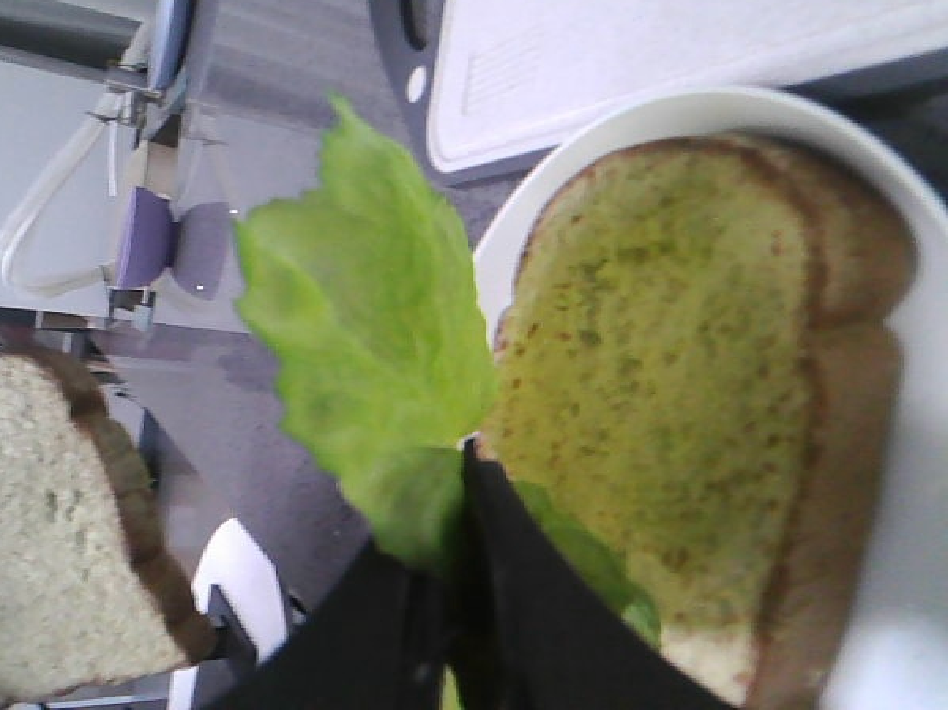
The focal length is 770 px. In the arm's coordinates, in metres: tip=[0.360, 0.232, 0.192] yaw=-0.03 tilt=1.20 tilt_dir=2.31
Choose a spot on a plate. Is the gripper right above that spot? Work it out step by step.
Plate: pixel (893, 655)
Going straight down, the gripper lands at: (726, 539)
Error right in the image ≈ 0.016 m
Error up in the image ≈ -0.020 m
Image right, in the arm's axes = (cos(yaw), sin(yaw)) = (cos(-0.03), sin(-0.03)) = (1.000, -0.030)
Image up, in the arm's axes = (-sin(yaw), cos(yaw)) = (0.030, 1.000)
Move = error right × image right + error up × image up = 0.016 × (1.000, -0.030) + (-0.020) × (0.030, 1.000) = (0.015, -0.020) m
New position = tip + move = (0.360, 0.232) + (0.015, -0.020) = (0.375, 0.212) m
Distance to move = √(0.015² + (-0.020)²) = 0.025 m
Lined up (within 0.02 m)? 0.025 ≥ 0.02, so no
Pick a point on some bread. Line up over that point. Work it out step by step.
Bread: pixel (49, 527)
Going straight down, the gripper lands at: (726, 539)
Error right in the image ≈ -0.230 m
Error up in the image ≈ 0.022 m
Image right, in the arm's axes = (cos(yaw), sin(yaw)) = (cos(-0.03), sin(-0.03)) = (1.000, -0.030)
Image up, in the arm's axes = (-sin(yaw), cos(yaw)) = (0.030, 1.000)
Move = error right × image right + error up × image up = -0.230 × (1.000, -0.030) + 0.022 × (0.030, 1.000) = (-0.229, 0.029) m
New position = tip + move = (0.360, 0.232) + (-0.229, 0.029) = (0.131, 0.261) m
Distance to move = √((-0.229)² + 0.029²) = 0.231 m
Lined up before the move (within 0.02 m)? 0.231 ≥ 0.02, so no
